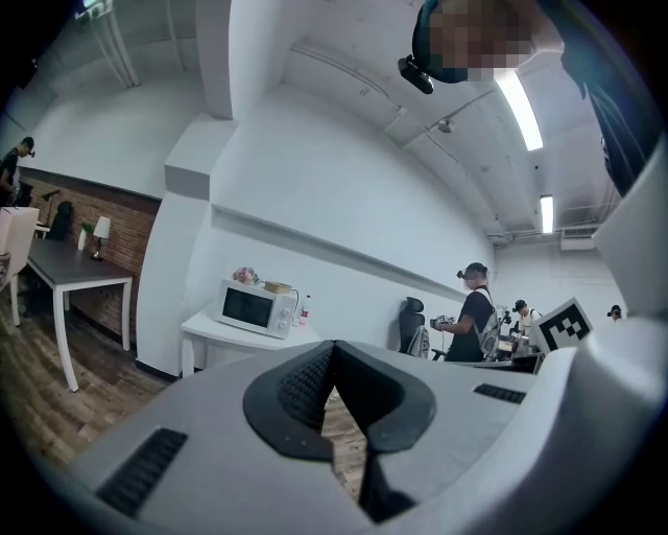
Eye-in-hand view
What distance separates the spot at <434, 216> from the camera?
1.88 m

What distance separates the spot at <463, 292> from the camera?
2.19 m

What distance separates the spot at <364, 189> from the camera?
1.45 m

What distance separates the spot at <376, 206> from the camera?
1.50 m

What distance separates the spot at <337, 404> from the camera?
1.19 m

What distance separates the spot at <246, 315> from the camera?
0.78 m

